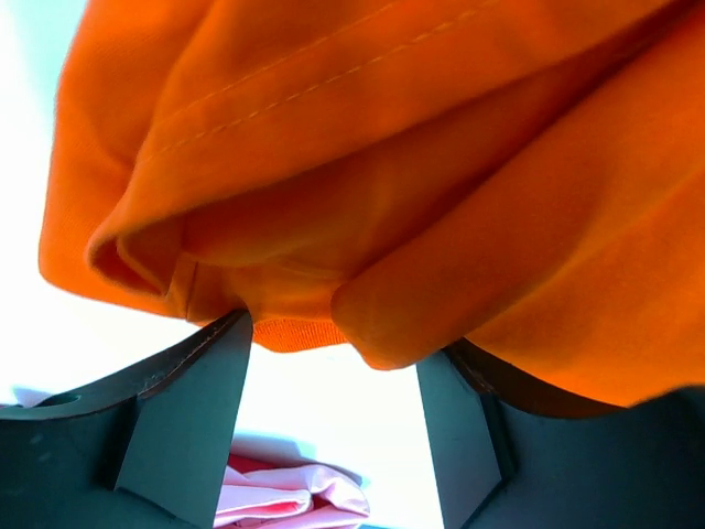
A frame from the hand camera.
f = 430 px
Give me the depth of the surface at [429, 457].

0.253 meters

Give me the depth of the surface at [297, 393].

0.210 meters

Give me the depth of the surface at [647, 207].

0.094 meters

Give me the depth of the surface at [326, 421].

0.229 meters

